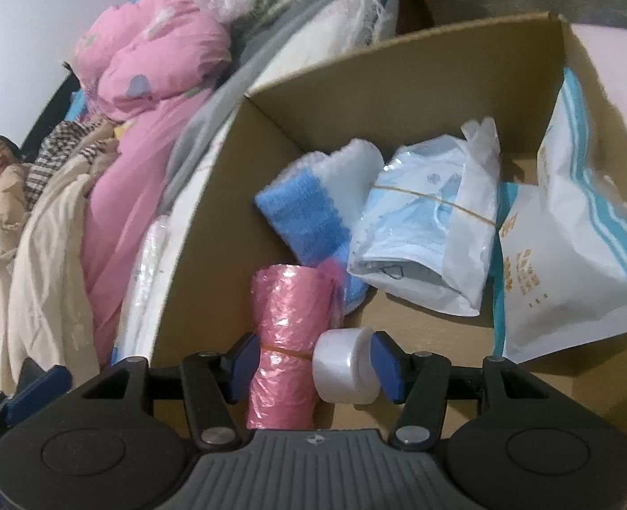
Operator: depth of pixel <544, 90>
Robot: About 13.9 cm
Operator: Depth to pixel <261, 246>, please.
Robot: About 23.0 cm
Operator: Are the camera and pixel <188, 256> separated by more than 30 cm? Write 1 for yes and 0 for no.
Robot: 0
Operator: How much depth separates pixel <465, 157> from pixel <100, 62>?
Robot: About 41.1 cm
